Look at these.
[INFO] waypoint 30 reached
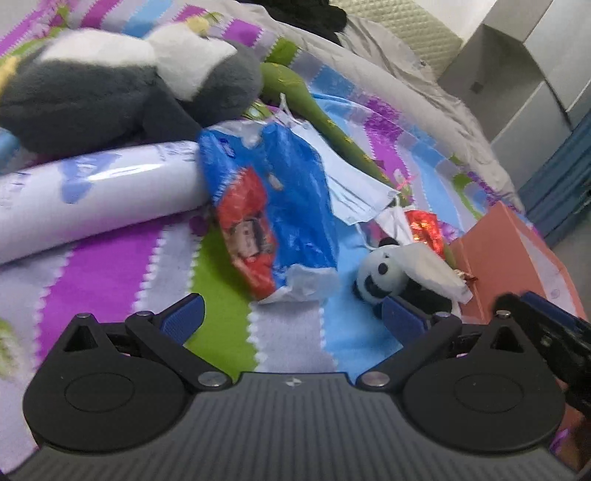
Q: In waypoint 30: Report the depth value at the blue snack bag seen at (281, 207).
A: 0.214 meters
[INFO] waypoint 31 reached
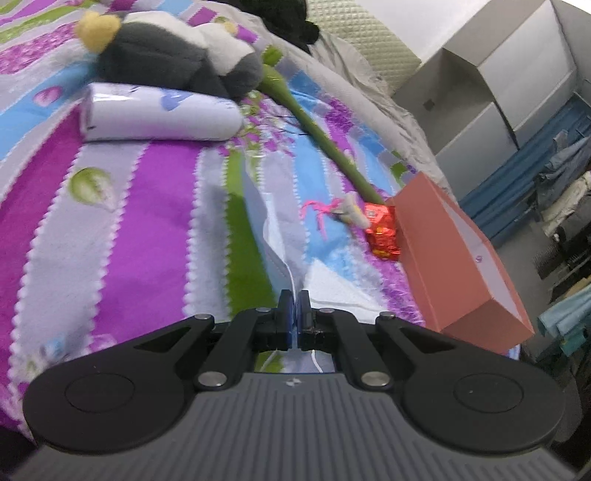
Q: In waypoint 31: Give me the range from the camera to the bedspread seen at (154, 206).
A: 0.220 meters
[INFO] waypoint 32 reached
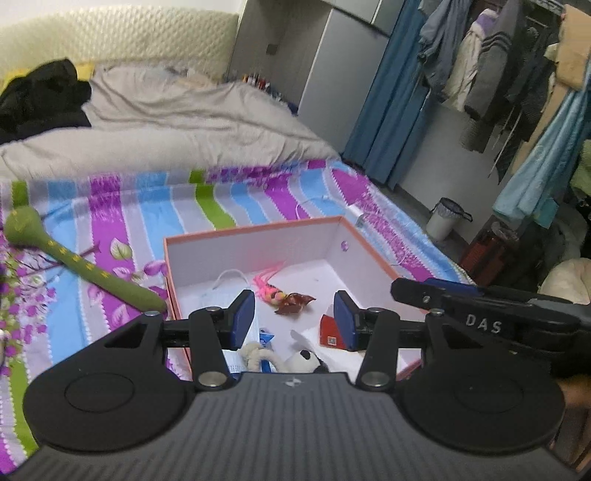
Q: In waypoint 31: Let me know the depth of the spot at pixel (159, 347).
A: 0.072 meters
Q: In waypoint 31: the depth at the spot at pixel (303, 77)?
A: 0.644 meters
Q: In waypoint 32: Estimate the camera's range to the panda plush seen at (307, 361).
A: 0.342 meters
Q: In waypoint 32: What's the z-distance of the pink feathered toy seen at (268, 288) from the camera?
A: 0.482 meters
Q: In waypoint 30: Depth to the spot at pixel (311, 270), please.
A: 0.200 meters
